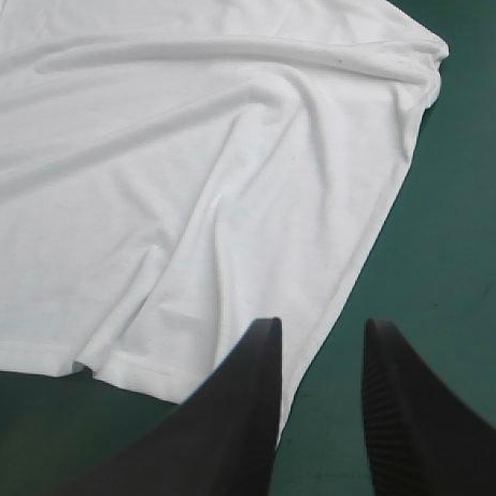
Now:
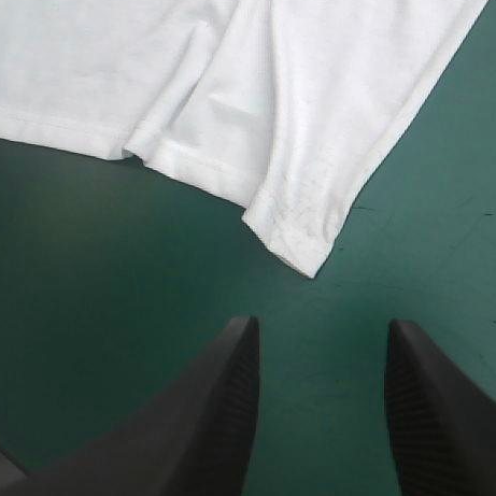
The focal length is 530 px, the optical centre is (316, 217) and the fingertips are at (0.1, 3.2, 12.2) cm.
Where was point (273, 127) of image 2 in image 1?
[219, 328]
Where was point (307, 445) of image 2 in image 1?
out of view
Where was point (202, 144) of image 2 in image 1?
[151, 351]
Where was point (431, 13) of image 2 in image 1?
[347, 223]
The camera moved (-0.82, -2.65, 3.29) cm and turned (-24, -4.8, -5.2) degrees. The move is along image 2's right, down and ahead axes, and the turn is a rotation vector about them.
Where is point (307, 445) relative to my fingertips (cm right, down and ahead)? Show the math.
In image 1: out of view, so can't triangulate
Estimated depth ≈ 28.9 cm
Right of the camera = (x - centre x) * depth / focal length = (307 - 316) * 28.9 / 530 = -0.5 cm
Down from the camera = (y - centre y) * depth / focal length = (445 - 217) * 28.9 / 530 = 12.4 cm
Offset = (right, down, depth) - fingertips = (-0.5, 12.4, 28.9) - (0.1, 3.2, 12.2) = (-0.6, 9.2, 16.7) cm
Between the fingers? no
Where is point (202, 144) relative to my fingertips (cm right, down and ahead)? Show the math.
In image 1: (151, 351)
Lens distortion: small
Without the rotation = (151, 351) rotated by (24, 4.8, 5.2) degrees = (200, 112)
Parallax in y = 112 - 144 = -32 px
Pixels from centre = 112 - 217 = -105 px
Depth = (focal length * move down - pixels from centre * move ahead) / parallax = (530 * (-2.65) - (-105) * 3.29) / (-32) = (-1404.5 - (-345.45)) / (-32) = -1059.05 / (-32) = 33.1 cm
Right of the camera = (x - centre x) * depth / focal length = (202 - 316) * 33.1 / 530 = -7.1 cm
Down from the camera = (y - centre y) * depth / focal length = (144 - 217) * 33.1 / 530 = -4.6 cm
Offset = (right, down, depth) - fingertips = (-7.1, -4.6, 33.1) - (0.1, 3.2, 12.2) = (-7.2, -7.8, 20.9) cm
Between the fingers? no
